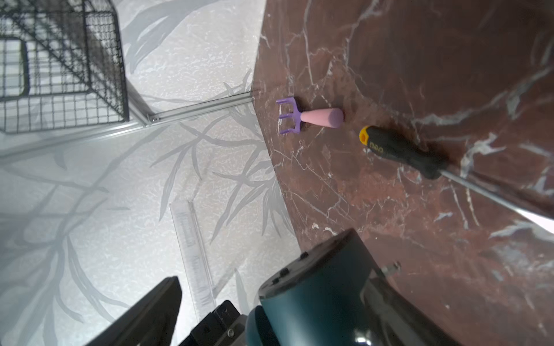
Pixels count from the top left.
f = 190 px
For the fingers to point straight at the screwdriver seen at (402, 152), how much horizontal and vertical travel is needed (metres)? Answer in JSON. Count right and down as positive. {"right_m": 0.127, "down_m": -0.021}
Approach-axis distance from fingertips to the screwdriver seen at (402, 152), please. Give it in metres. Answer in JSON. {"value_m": 0.116}
